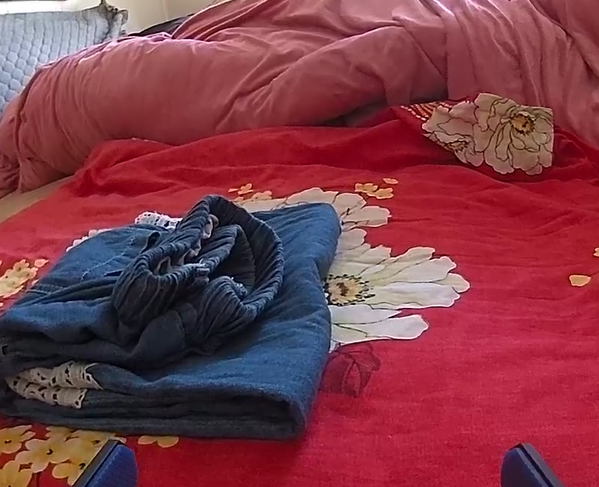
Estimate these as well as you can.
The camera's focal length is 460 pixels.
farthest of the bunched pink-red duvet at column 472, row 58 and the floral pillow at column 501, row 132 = the bunched pink-red duvet
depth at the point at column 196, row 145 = 0.63 m
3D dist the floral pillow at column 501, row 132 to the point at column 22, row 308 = 0.46 m
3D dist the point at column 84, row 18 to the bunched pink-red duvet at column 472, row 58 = 1.89 m
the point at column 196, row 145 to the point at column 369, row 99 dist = 0.25 m
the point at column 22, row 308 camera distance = 0.20 m
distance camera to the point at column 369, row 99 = 0.60 m
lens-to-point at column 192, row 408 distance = 0.18 m
